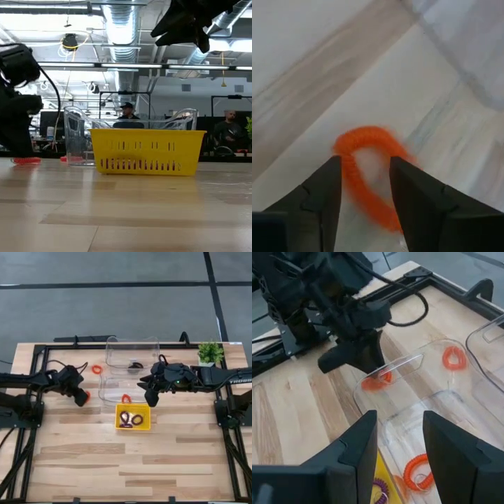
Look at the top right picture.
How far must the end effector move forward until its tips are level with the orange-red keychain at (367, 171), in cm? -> 1.0 centimetres
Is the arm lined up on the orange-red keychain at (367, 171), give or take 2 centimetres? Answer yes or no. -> yes
